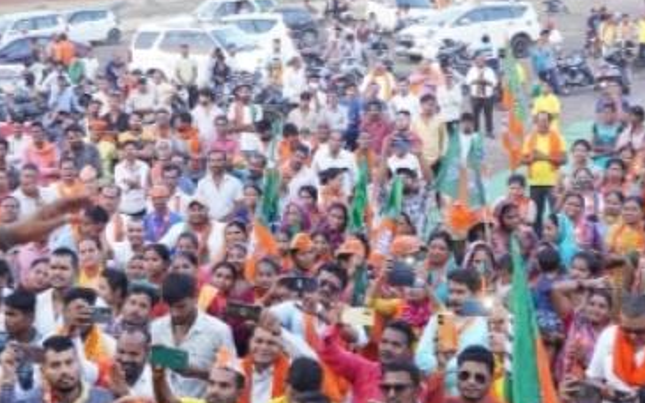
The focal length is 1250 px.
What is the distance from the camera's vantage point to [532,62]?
19732 millimetres

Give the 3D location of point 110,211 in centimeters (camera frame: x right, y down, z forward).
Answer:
(-163, 8, 956)

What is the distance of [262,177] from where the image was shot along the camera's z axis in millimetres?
10944

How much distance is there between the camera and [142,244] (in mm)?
8648

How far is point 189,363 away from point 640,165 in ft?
18.5

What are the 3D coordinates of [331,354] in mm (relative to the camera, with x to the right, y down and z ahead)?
(41, 757, 6254)

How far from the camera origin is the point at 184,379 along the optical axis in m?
6.00

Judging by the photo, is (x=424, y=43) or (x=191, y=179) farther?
(x=424, y=43)

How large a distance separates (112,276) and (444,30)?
19.1 metres

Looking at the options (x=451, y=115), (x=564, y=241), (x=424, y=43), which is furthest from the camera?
(x=424, y=43)

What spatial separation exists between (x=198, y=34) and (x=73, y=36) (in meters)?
8.59

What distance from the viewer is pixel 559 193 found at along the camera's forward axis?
9.91m

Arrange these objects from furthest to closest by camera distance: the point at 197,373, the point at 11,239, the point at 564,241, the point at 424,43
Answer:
the point at 424,43
the point at 564,241
the point at 197,373
the point at 11,239

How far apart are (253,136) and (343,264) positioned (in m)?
5.39

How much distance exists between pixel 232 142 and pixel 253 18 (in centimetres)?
1270

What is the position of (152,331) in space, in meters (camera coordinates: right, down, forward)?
(-0.87, 0.67, 6.40)

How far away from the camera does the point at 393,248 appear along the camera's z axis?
28.1 feet

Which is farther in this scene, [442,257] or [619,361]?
[442,257]

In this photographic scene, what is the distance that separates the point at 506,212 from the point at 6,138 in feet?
19.5

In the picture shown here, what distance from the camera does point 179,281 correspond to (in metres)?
6.27

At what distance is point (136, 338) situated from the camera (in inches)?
228

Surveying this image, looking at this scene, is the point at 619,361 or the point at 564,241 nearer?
the point at 619,361

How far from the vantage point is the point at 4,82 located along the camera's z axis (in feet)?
64.3
